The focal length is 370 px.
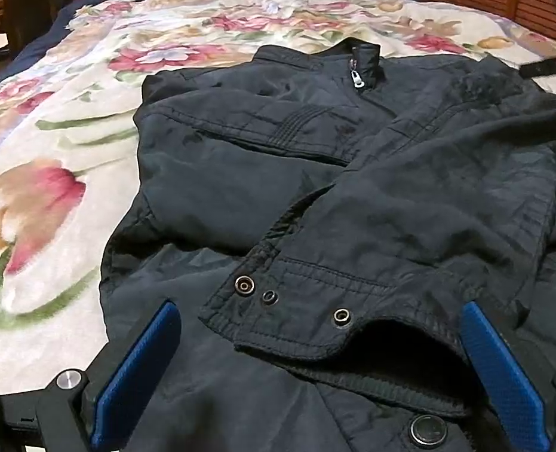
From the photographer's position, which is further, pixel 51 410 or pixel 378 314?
pixel 378 314

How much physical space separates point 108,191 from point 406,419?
244 millimetres

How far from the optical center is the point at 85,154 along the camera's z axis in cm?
30.3

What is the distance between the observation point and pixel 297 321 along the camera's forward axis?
15.4 cm

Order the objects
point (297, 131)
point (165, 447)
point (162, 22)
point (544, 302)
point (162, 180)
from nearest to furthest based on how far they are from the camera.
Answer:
point (165, 447)
point (544, 302)
point (162, 180)
point (297, 131)
point (162, 22)

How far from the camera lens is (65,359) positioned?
0.498 feet

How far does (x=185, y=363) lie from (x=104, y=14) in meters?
1.327

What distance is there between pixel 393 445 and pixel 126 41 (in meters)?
0.772

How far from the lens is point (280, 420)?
12.0 cm

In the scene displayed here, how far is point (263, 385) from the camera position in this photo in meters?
0.134

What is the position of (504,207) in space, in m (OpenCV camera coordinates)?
(0.121, -0.009, 0.171)

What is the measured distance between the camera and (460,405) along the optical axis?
0.349 feet

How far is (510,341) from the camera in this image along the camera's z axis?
7.7 centimetres

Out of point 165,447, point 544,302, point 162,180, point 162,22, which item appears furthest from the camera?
point 162,22

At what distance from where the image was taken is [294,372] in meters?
0.138

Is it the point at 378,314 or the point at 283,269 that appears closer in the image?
the point at 378,314

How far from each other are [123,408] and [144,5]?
1374 mm

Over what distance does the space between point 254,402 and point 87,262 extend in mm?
139

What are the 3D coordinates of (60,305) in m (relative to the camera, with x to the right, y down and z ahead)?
(-0.124, 0.045, 0.180)

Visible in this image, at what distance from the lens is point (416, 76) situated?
41.4cm

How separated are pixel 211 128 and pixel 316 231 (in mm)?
131

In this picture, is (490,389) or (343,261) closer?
(490,389)

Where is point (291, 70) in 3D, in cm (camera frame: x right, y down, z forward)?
(1.3, -17.6, 39.5)
